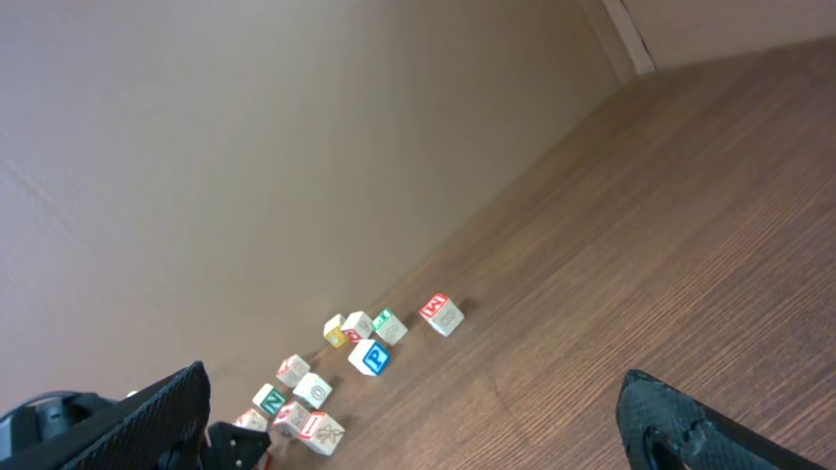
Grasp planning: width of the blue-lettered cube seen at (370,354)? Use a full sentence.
For the blue-lettered cube seen at (370,354), the width is 4.3 centimeters.

